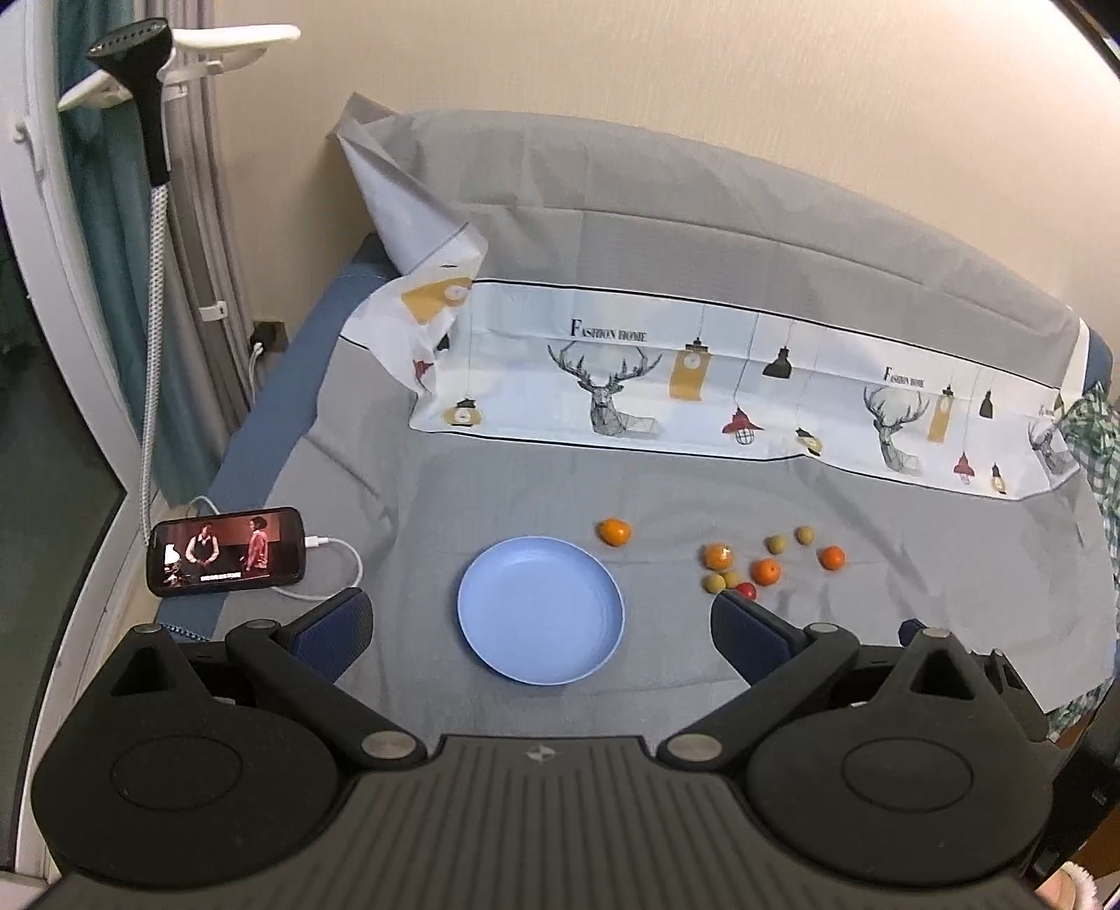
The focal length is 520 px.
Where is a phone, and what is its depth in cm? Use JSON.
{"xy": [225, 549], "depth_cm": 38.9}
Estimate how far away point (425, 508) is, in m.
0.659
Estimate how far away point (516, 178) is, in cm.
65.5
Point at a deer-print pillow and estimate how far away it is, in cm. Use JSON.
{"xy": [700, 378], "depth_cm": 84.5}
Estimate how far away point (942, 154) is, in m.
0.630
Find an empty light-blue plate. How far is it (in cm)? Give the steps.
Position in the image: (540, 609)
Edge pixels: (456, 611), (624, 611)
Size in the image = 624 − 456 = 168 px
Physical size ≈ 19.0 cm
Depth = focal length × physical size / size in the image = 520 × 19.0 / 168 = 58.8 cm
